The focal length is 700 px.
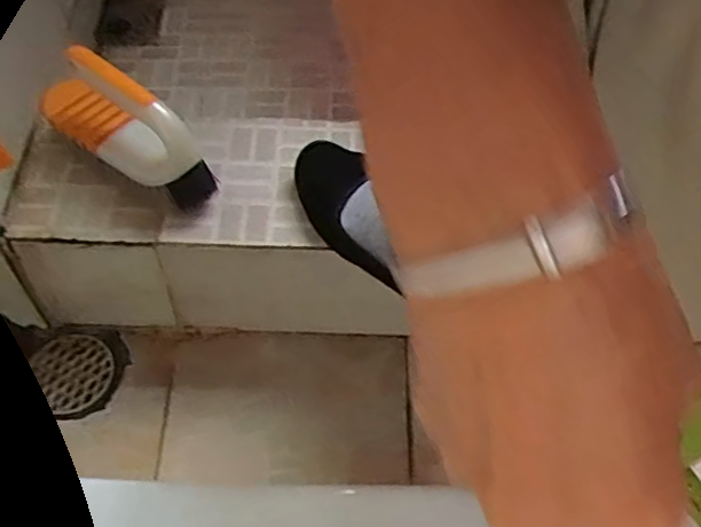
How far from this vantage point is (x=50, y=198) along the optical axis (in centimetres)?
63.6

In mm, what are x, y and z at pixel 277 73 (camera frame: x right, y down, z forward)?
(-86, -223, 819)

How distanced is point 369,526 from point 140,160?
16.00 inches

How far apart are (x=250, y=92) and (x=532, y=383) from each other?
2.216 ft

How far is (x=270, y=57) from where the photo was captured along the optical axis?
0.83 metres

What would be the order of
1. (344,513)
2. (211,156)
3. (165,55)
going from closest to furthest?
(344,513), (211,156), (165,55)

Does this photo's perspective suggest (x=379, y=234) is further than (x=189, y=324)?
No

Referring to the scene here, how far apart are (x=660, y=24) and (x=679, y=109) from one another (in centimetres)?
3.0

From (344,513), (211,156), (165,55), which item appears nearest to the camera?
(344,513)

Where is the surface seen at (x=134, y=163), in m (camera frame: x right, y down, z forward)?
(-0.186, -0.087, 0.601)

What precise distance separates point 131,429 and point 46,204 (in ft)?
0.76

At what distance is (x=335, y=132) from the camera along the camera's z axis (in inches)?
27.40

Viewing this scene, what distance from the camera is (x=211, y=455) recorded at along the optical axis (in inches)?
26.67

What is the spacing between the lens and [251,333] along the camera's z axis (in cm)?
74.0

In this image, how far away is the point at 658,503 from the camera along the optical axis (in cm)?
15.8

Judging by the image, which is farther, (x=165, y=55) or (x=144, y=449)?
(x=165, y=55)

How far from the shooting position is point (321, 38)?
0.88 metres

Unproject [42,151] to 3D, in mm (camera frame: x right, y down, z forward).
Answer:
(-291, -105, 657)

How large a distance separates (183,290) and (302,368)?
0.15m

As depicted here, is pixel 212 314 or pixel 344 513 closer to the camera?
pixel 344 513

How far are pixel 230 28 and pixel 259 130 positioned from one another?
0.23 meters

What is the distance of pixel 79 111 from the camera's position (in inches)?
24.53

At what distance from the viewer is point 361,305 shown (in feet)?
2.32
